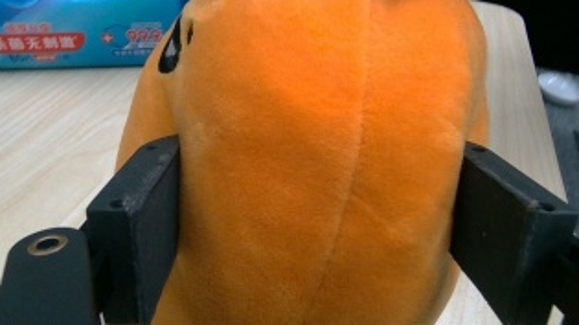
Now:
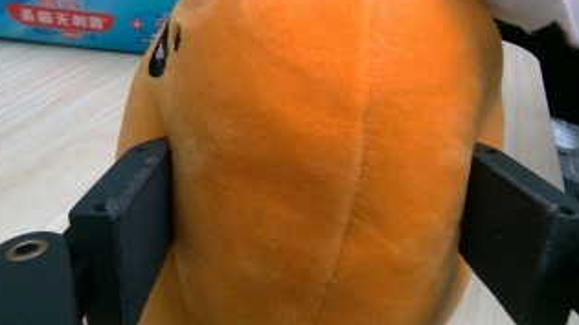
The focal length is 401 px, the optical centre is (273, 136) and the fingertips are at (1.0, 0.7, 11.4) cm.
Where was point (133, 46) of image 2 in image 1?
[107, 61]
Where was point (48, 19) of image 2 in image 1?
[20, 45]
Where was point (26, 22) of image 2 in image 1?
out of view
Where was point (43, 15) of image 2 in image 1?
[13, 42]
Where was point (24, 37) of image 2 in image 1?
out of view
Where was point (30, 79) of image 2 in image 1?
[10, 107]
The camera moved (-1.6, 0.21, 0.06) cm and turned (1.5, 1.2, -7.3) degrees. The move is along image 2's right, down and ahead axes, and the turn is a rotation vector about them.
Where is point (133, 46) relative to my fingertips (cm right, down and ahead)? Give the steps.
In image 1: (107, 61)
Lens distortion: small
With the camera's turn undone = (107, 61) rotated by (-1.5, -1.2, 7.3) degrees = (108, 50)
Disparity in x = 108 − 133 = -25 px
Pixels from centre = 108 − 273 = -165 px
Depth = (focal length × move right − pixels from centre × move ahead) ÷ disparity = (401 × (-1.6) − (-165) × 0.06) ÷ (-25) = (-641.6 − (-9.9)) ÷ (-25) = -631.7 ÷ (-25) = 25.3 cm
Right of the camera = (x − centre x) × depth ÷ focal length = (133 − 273) × 25.3 ÷ 401 = -8.8 cm
Down from the camera = (y − centre y) × depth ÷ focal length = (46 − 136) × 25.3 ÷ 401 = -5.7 cm
Offset = (right, down, depth) − fingertips = (-8.8, -5.7, 25.3) − (1.0, 0.7, 11.4) = (-9.8, -6.4, 13.9) cm
If I closed now, would that point be between the fingertips? no
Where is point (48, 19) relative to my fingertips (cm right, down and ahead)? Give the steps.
In image 1: (20, 45)
Lens distortion: small
With the camera's turn undone = (20, 45) rotated by (-1.5, -1.2, 7.3) degrees = (23, 23)
Disparity in x = 23 − 48 = -25 px
Pixels from centre = 23 − 273 = -250 px
Depth = (focal length × move right − pixels from centre × move ahead) ÷ disparity = (401 × (-1.6) − (-250) × 0.06) ÷ (-25) = (-641.6 − (-15)) ÷ (-25) = -626.6 ÷ (-25) = 25.1 cm
Right of the camera = (x − centre x) × depth ÷ focal length = (48 − 273) × 25.1 ÷ 401 = -14.1 cm
Down from the camera = (y − centre y) × depth ÷ focal length = (19 − 136) × 25.1 ÷ 401 = -7.3 cm
Offset = (right, down, depth) − fingertips = (-14.1, -7.3, 25.1) − (1.0, 0.7, 11.4) = (-15.1, -8.0, 13.7) cm
If I closed now, would that point be between the fingertips? no
